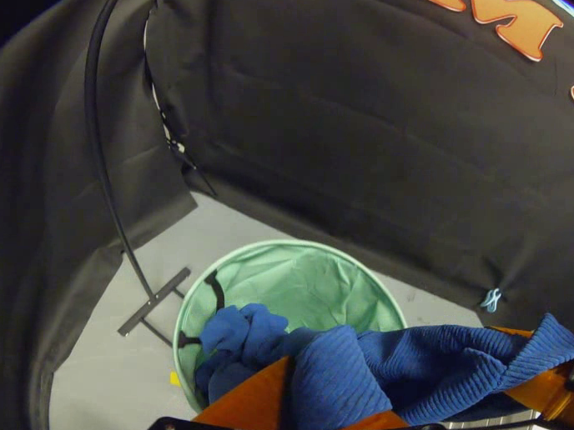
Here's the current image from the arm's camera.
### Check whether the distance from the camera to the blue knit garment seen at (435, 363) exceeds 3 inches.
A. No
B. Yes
B

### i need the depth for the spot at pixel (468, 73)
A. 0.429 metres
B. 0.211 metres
A

